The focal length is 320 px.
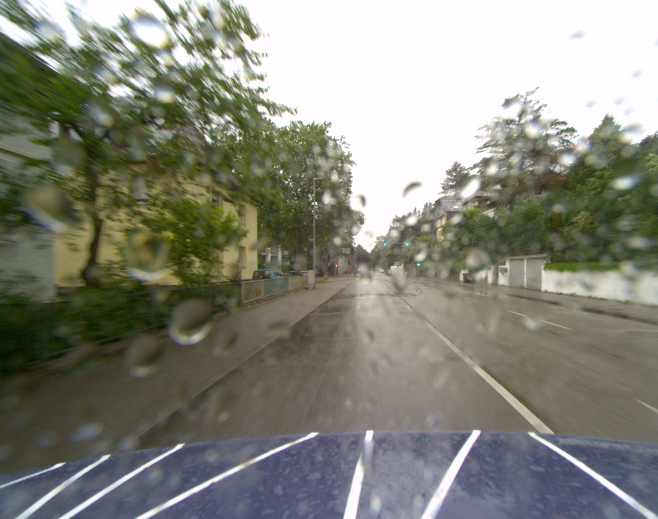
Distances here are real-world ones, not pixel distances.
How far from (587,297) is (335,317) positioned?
1318cm

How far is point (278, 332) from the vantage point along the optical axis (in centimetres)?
862

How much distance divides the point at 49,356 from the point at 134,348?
163cm

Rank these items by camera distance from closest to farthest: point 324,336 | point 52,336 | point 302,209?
point 52,336 < point 324,336 < point 302,209

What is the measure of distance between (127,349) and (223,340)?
181 cm

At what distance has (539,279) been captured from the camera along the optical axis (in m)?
19.2

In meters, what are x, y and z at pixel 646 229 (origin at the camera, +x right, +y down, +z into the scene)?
(12.27, -1.17, 10.67)

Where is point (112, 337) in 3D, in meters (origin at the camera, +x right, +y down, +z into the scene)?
(-3.90, 1.45, 6.35)

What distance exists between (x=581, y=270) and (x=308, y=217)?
81.0 feet

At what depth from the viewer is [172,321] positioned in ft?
27.0

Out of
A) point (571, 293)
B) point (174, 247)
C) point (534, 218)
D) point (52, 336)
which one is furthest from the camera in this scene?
point (534, 218)

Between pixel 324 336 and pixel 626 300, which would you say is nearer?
pixel 324 336

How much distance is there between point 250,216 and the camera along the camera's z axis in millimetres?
24632

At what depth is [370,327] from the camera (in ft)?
27.9

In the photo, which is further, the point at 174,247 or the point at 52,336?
the point at 174,247

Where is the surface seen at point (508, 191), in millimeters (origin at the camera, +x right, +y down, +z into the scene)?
(20949, -7818, 34274)

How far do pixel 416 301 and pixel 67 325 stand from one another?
1148 cm

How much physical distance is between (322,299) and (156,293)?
354 inches

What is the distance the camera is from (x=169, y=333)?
798 cm

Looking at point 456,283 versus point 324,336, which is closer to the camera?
point 324,336

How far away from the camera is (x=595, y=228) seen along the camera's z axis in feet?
45.5

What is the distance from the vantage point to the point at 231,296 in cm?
1126

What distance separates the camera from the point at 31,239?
5.68 m
